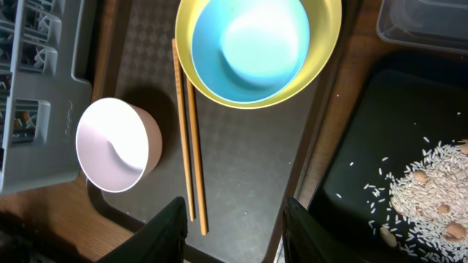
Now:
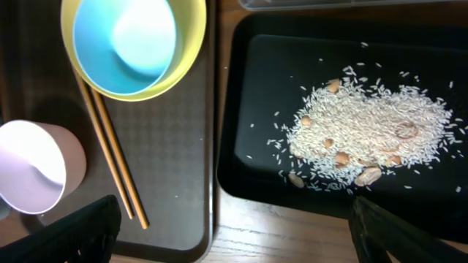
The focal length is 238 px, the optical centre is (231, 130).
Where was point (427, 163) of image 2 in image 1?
out of view
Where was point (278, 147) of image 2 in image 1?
[376, 194]
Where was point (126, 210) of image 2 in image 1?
[189, 211]
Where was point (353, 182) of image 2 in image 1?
[461, 260]
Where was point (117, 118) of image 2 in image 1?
[204, 117]
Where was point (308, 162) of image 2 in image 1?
[408, 221]
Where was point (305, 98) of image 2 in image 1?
[425, 151]
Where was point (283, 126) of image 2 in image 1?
[388, 174]
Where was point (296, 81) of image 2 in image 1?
[421, 130]
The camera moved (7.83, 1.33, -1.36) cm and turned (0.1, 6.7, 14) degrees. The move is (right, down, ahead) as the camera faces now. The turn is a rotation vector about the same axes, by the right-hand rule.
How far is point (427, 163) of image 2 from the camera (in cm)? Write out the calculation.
In image 1: out of view, so can't triangulate
Depth by eye ≈ 24.3 cm
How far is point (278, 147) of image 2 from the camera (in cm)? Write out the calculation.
In image 1: (376, 194)
Lens distortion: small
With the camera's turn undone = (376, 194) rotated by (-0.1, -6.7, -14) degrees = (351, 159)
Shift in x = 351 - 278 = 73 px
Pixels from centre = 351 - 231 = 120 px
Depth = (focal length · move right - pixels from centre · move ahead) / shift = (238 · 7.83 - 120 · (-1.36)) / 73 = (1863.54 - (-163.2)) / 73 = 2026.74 / 73 = 27.8 cm
